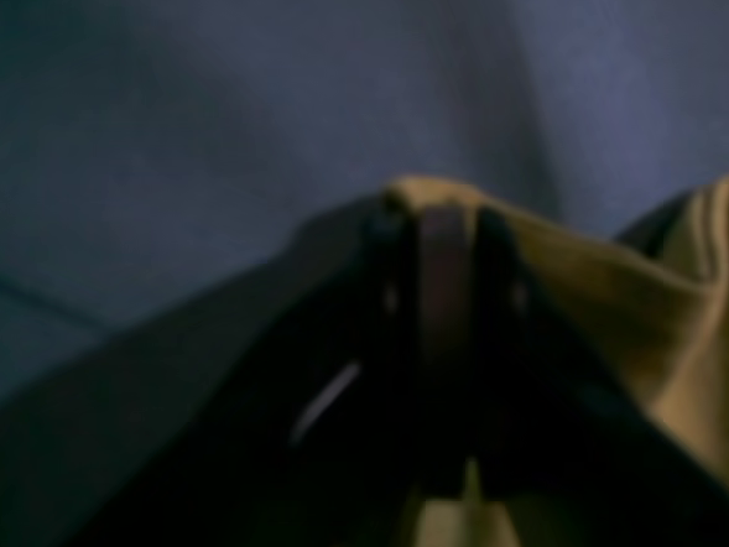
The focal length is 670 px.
Q: For this image, determine the depth of point (540, 57). Reply in plain English.
A: About 125 millimetres from the camera.
Q: what is distance of point (386, 180) to the camera
Reply in plain English.
A: Roughly 119 millimetres.
Q: what is distance of point (366, 142) to the camera
Reply in plain English.
A: Roughly 118 millimetres from the viewpoint.
Q: distance from camera to point (88, 115)? Reply in plain English.
A: 110 millimetres.
Q: Let me know the depth of point (4, 267). Reply in plain English.
A: Depth: 109 millimetres.
Q: If I'm looking through this camera, how far away is point (270, 4)? Reply in plain English.
A: Its depth is about 114 millimetres.
Q: Give an estimate of the distance between point (290, 225) and point (4, 267). Reply in plain English.
A: Roughly 43 millimetres.
